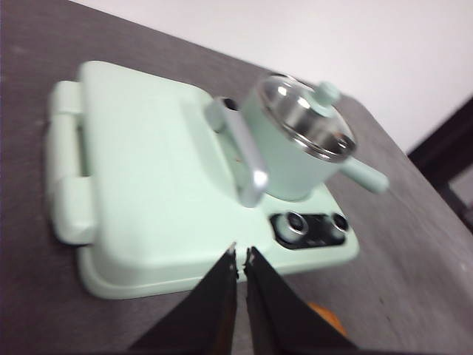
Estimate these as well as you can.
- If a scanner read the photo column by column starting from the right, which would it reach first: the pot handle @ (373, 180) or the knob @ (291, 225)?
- The pot handle.
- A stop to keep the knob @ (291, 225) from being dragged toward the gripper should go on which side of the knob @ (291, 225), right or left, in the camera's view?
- Left.
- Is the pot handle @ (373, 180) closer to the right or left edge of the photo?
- Right.
